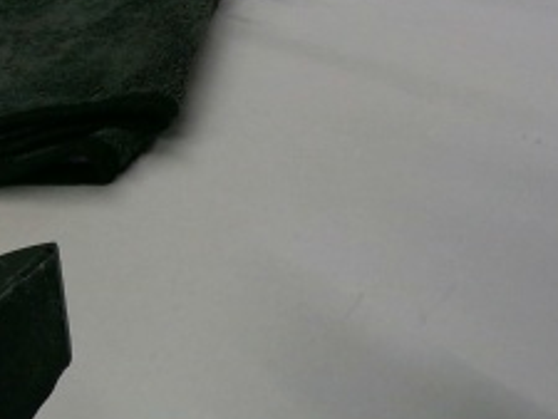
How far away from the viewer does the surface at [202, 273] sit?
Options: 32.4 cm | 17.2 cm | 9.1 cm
17.2 cm
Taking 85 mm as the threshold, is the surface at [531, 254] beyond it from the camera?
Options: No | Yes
Yes
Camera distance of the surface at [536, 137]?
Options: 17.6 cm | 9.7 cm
17.6 cm
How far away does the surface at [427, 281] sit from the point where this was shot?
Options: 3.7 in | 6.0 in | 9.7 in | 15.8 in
6.0 in
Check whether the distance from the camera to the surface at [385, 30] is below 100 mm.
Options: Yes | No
No
